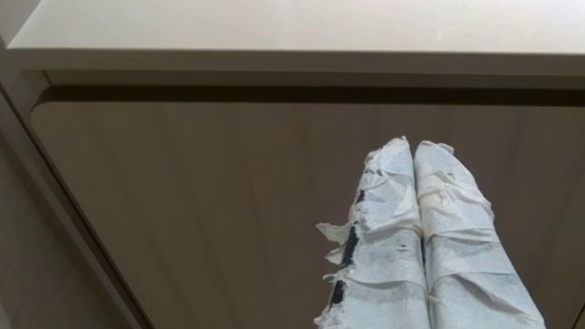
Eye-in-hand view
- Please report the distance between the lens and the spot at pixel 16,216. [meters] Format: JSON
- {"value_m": 0.436}
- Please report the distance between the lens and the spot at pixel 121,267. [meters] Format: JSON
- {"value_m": 0.476}
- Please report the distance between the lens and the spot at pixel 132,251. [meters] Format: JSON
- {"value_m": 0.458}
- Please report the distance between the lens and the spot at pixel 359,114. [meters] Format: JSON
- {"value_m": 0.332}
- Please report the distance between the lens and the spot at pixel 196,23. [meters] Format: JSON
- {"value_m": 0.334}
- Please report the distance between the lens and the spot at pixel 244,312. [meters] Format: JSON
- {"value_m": 0.509}
